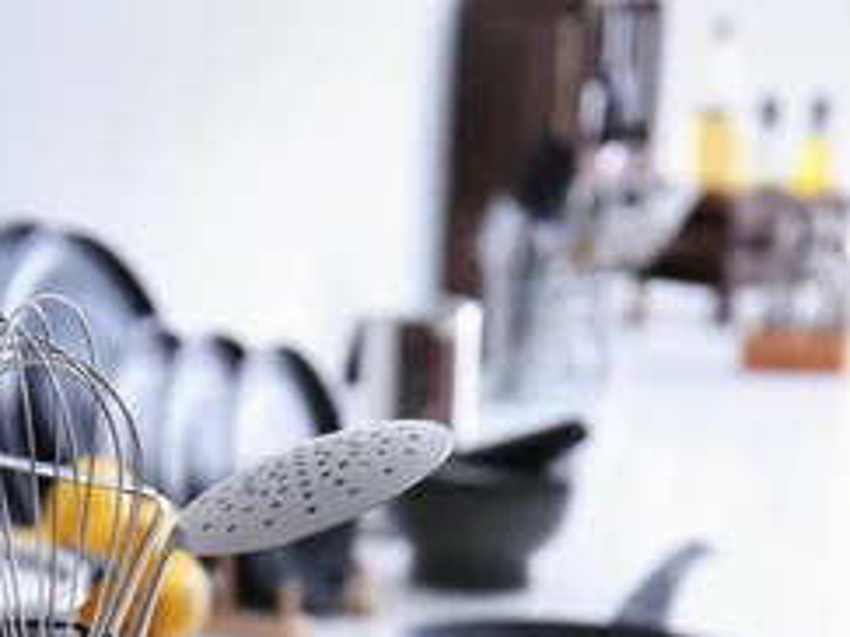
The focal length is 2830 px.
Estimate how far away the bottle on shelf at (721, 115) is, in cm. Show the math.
Edge pixels: (719, 16), (718, 194)
True size ≈ 22.7 cm
Size in the image = sqrt((719 - 718)^2 + (194 - 16)^2) = 178 px
Depth = focal length * true size / size in the image = 2830 * 22.7 / 178 = 360.9 cm
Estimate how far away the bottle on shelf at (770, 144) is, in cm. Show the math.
Edge pixels: (771, 91), (769, 185)
True size ≈ 11.6 cm
Size in the image = sqrt((771 - 769)^2 + (185 - 91)^2) = 94 px
Depth = focal length * true size / size in the image = 2830 * 11.6 / 94 = 349.2 cm
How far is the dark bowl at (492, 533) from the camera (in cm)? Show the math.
Edge pixels: (391, 506), (568, 506)
True size ≈ 13.1 cm
Size in the image = 568 - 391 = 177 px
Depth = focal length * true size / size in the image = 2830 * 13.1 / 177 = 209.5 cm
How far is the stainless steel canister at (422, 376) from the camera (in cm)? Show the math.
Edge pixels: (459, 298), (459, 438)
True size ≈ 11.7 cm
Size in the image = 438 - 298 = 140 px
Depth = focal length * true size / size in the image = 2830 * 11.7 / 140 = 236.5 cm
